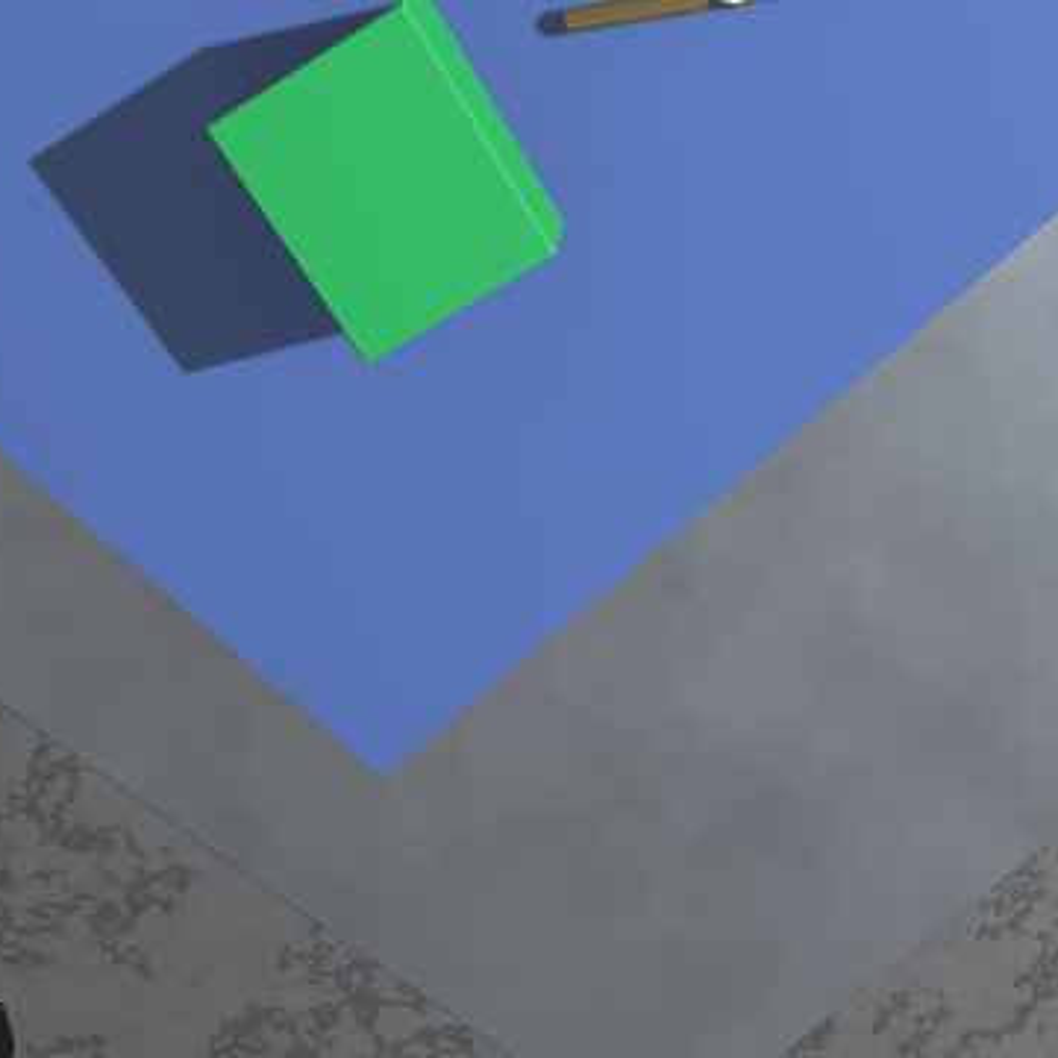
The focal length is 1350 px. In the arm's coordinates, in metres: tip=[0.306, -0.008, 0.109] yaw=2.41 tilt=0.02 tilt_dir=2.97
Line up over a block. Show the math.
Block: at (392, 177)
Where the gripper would land: (612, 412)
Error right in the picture ≈ -0.035 m
Error up in the picture ≈ 0.054 m
Picture right, in the arm's axes = (cos(yaw), sin(yaw)) = (cos(2.41), sin(2.41)) = (-0.744, 0.668)
Picture up, in the arm's axes = (-sin(yaw), cos(yaw)) = (-0.668, -0.744)
Move = error right * picture right + error up * picture up = -0.035 * (-0.744, 0.668) + 0.054 * (-0.668, -0.744) = (-0.010, -0.064) m
Goal = tip + move = (0.306, -0.008) + (-0.010, -0.064) = (0.296, -0.072) m
Length of the move = sqrt((-0.010)^2 + (-0.064)^2) = 0.065 m
Already lined up (within 0.02 m)? 0.065 >= 0.02, so no
